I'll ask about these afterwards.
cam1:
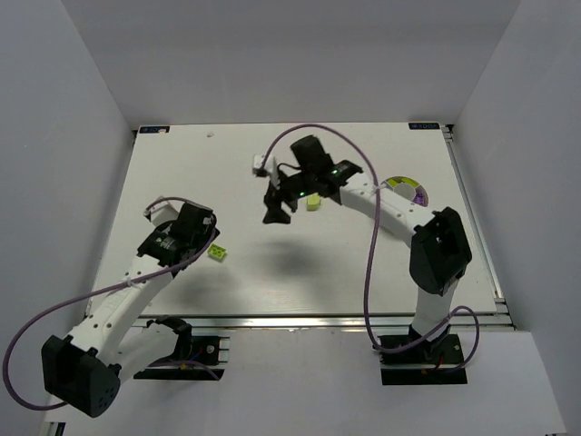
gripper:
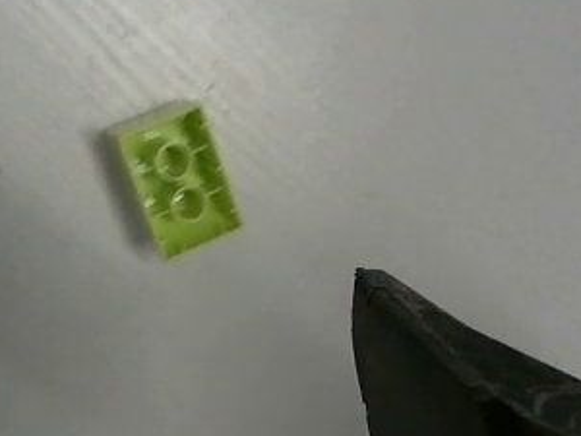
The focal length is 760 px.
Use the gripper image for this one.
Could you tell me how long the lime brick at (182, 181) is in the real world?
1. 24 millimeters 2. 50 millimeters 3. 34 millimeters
2
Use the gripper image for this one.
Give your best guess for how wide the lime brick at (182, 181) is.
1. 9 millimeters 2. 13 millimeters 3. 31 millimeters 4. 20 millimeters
3
